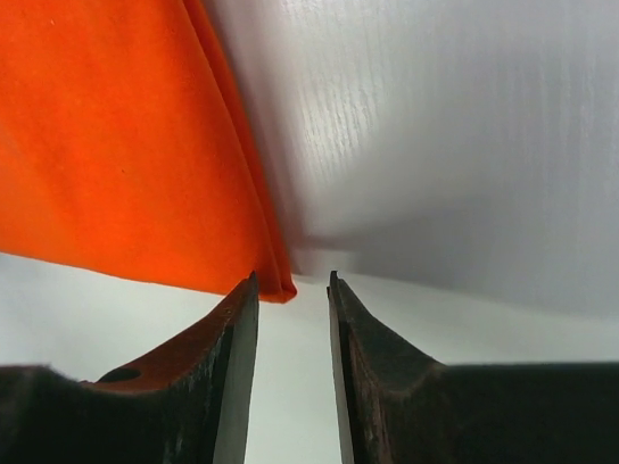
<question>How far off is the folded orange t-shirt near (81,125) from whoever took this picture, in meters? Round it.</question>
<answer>0.16 m</answer>
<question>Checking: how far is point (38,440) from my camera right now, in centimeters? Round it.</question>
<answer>4 cm</answer>
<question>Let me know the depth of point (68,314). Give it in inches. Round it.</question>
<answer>12 in</answer>
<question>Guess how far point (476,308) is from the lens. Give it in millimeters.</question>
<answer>143 mm</answer>
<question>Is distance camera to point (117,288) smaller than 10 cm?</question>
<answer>No</answer>
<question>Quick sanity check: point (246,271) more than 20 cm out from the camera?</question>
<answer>No</answer>
